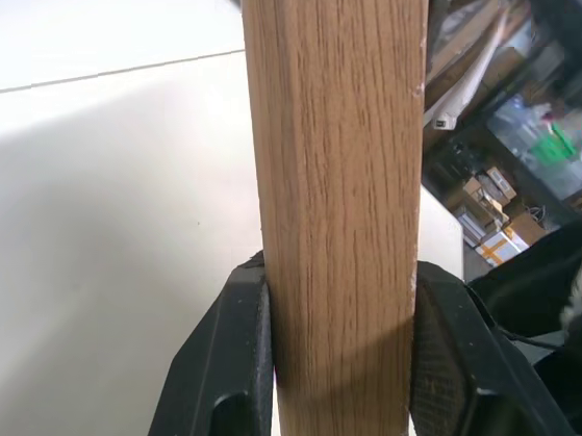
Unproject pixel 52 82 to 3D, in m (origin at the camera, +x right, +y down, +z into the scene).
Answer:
(-0.145, -0.082, 0.252)

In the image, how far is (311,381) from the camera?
0.256 feet

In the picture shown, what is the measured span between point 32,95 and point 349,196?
0.778ft

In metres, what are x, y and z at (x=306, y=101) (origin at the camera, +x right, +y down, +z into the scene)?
(0.003, -0.020, 0.072)

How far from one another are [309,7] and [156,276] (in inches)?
7.04

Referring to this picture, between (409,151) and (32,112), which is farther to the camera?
(32,112)

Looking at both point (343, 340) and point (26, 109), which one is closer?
point (343, 340)

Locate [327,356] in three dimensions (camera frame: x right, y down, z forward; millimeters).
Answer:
(7, 26, 76)

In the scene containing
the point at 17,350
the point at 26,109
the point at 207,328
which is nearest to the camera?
the point at 207,328

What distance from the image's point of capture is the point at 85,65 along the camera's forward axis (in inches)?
11.01

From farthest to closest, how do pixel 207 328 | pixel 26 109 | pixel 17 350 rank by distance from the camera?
pixel 26 109 > pixel 17 350 > pixel 207 328

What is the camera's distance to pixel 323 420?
0.080 m

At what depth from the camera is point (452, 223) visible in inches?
23.09

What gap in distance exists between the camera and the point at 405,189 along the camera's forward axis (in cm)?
7.3

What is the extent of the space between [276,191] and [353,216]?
15 millimetres

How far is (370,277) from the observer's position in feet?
0.240

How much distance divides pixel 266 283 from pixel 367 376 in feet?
0.086

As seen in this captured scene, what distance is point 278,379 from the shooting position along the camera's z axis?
0.277 ft

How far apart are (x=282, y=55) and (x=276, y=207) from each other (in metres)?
0.026

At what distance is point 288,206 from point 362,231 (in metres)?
0.014

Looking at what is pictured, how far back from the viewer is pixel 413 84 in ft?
0.237

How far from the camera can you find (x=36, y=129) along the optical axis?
226 mm
